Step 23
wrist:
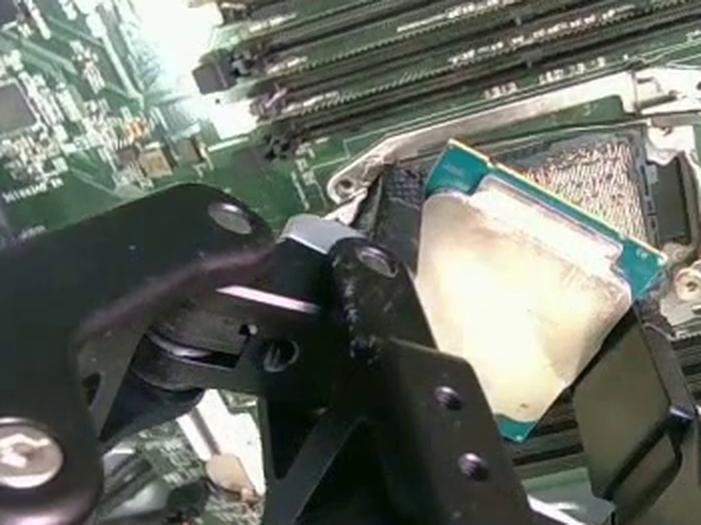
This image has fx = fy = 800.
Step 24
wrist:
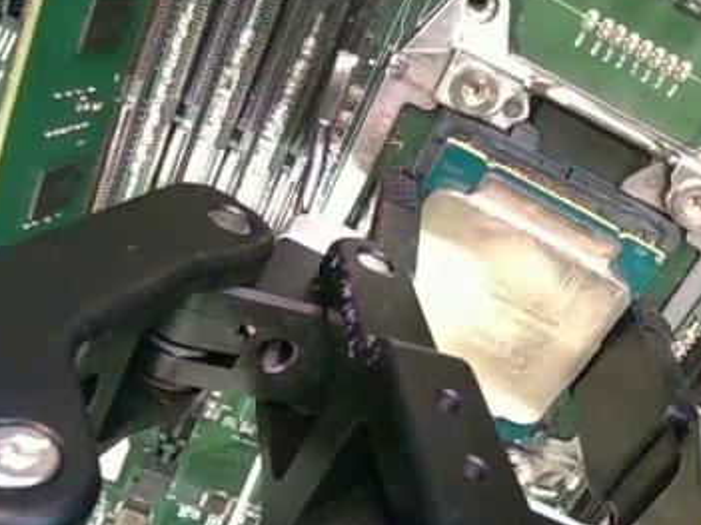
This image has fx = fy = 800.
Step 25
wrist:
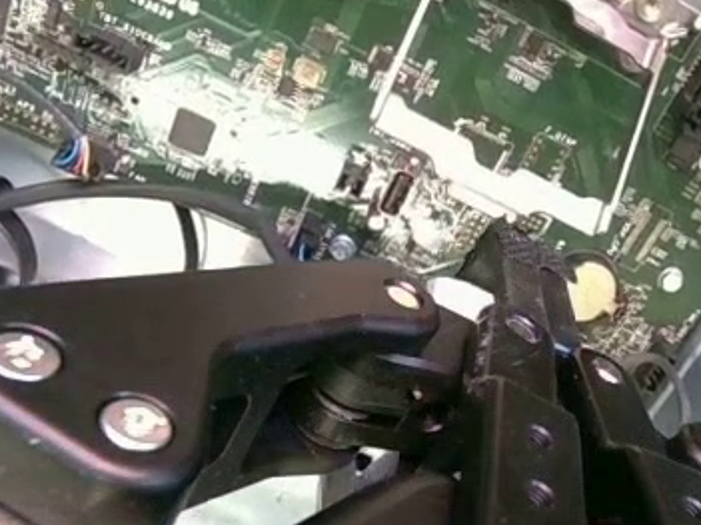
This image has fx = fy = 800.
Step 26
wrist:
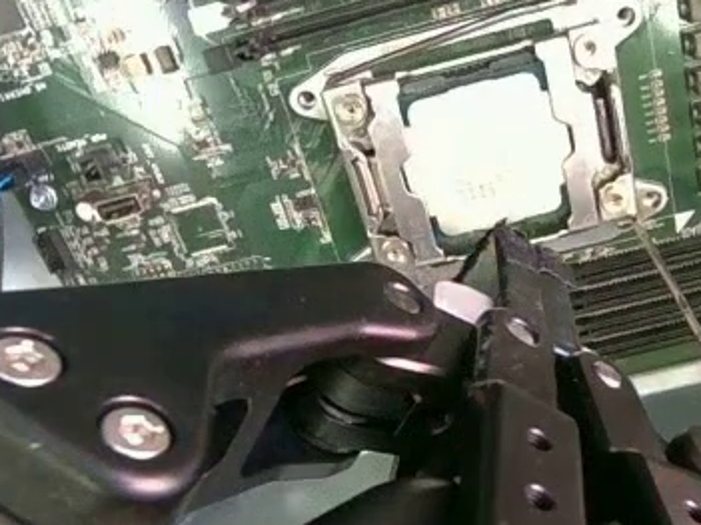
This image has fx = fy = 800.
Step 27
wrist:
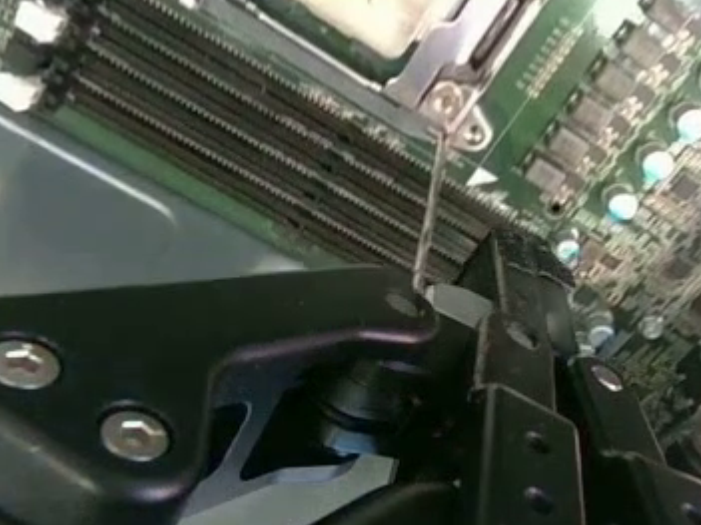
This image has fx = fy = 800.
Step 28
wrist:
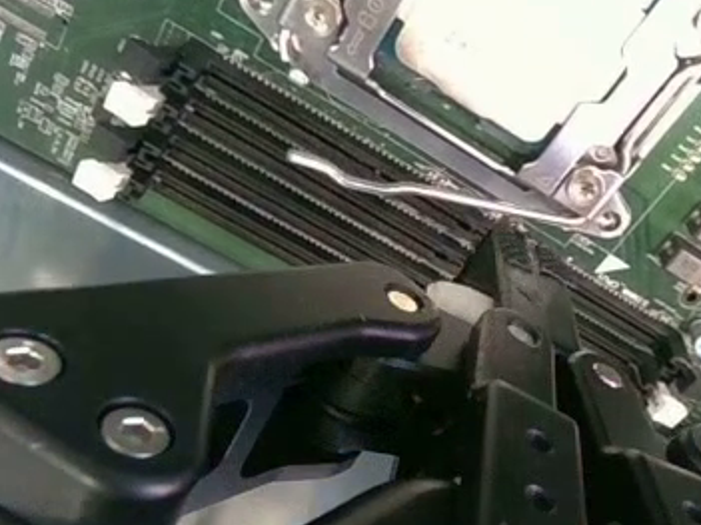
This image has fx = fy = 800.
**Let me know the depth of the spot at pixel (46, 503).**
Maybe 6.9 centimeters.

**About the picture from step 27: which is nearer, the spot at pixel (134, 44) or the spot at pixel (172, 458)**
It's the spot at pixel (172, 458).

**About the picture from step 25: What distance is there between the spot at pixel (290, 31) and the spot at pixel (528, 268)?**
Best guess: 10.6 centimeters.

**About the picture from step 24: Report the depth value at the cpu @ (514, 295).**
Close to 14.1 centimeters.

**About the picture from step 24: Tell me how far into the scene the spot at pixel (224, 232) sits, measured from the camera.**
Approximately 10.4 centimeters.

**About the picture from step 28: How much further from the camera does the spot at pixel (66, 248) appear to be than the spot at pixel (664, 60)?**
That's about 3.7 centimeters.

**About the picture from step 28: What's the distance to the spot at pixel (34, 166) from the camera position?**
The depth is 20.1 centimeters.

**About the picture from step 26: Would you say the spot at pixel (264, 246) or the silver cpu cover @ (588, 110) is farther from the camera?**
The spot at pixel (264, 246) is the farther one.

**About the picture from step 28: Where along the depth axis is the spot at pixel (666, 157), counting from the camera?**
It's 17.8 centimeters away.

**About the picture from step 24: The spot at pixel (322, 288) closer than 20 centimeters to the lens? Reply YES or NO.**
YES

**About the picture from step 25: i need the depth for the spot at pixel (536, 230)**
Roughly 23.3 centimeters.

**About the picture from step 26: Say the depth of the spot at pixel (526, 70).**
About 22.3 centimeters from the camera.

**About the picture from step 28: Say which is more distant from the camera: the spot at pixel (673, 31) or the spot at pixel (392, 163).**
The spot at pixel (392, 163) is further.

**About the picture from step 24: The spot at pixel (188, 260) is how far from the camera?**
Depth: 9.6 centimeters.

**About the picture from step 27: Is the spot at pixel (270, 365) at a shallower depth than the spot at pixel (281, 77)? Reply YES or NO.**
YES

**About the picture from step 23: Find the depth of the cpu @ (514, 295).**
Somewhere near 14.1 centimeters.

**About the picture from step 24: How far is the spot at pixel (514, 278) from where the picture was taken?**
The camera is 13.9 centimeters from the spot at pixel (514, 278).

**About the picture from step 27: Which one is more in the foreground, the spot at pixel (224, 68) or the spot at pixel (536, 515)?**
Should be the spot at pixel (536, 515).

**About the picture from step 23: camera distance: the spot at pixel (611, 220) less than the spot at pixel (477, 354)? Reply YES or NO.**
NO

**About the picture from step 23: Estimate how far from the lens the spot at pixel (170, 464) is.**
The spot at pixel (170, 464) sits about 26.6 centimeters away.

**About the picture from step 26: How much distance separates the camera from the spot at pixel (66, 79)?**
Roughly 24.3 centimeters.

